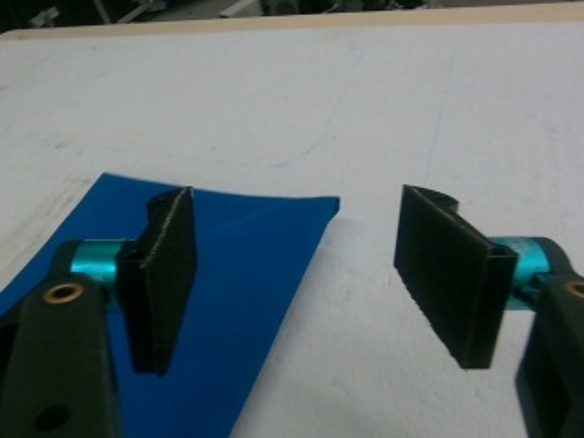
Q: I need to know: is the spot at (535, 55) nearer the camera than the cloth at (254, 265) is?
A: Nope.
Q: How much distance separates the camera from the spot at (360, 378)? I need it in mm.
A: 165 mm.
Q: What's the camera depth reading for the spot at (48, 318)? I need it in mm.
A: 59 mm.
Q: How far is the spot at (230, 354) from me, looking through this camera? I need it in mm.
A: 175 mm.
Q: If you measured from the camera, would the spot at (84, 280) or the spot at (471, 400) be closer?
A: The spot at (84, 280).
Q: Could you tell me how far apart the spot at (535, 55) and the cloth at (254, 265) really are? I need it in mm.
A: 256 mm.
Q: How far apart, point to point, are the spot at (230, 354) and the spot at (84, 280)? I need it in mm.
A: 116 mm.
Q: Give the depth of the spot at (108, 203) relative to the camera. I need it in mm.
A: 254 mm.
